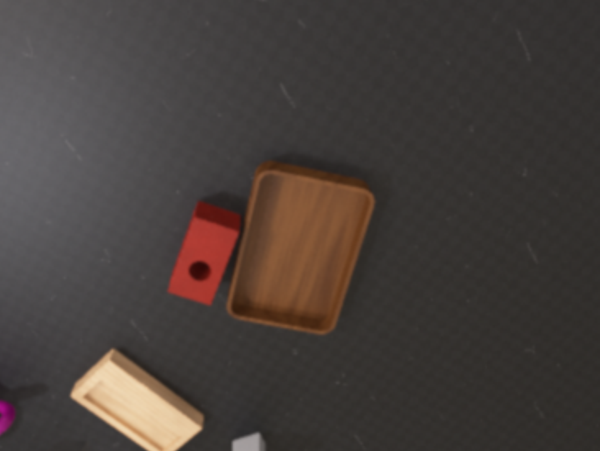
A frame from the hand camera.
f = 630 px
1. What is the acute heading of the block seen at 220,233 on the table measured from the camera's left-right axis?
68°
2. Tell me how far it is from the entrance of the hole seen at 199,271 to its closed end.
2.4 centimetres
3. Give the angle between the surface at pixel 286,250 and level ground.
0°
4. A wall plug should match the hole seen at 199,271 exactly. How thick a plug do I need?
1.7 centimetres
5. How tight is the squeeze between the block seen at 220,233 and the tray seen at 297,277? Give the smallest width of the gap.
0.4 centimetres
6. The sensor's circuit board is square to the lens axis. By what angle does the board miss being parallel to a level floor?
24°
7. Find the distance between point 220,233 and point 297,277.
8.4 centimetres
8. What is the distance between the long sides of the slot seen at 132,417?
2.6 centimetres
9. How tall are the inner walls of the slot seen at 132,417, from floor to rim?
0.6 centimetres
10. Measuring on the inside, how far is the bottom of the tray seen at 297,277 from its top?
1.8 centimetres
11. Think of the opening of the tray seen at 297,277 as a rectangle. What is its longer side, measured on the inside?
12.1 centimetres
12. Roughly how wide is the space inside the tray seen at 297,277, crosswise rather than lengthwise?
8.2 centimetres
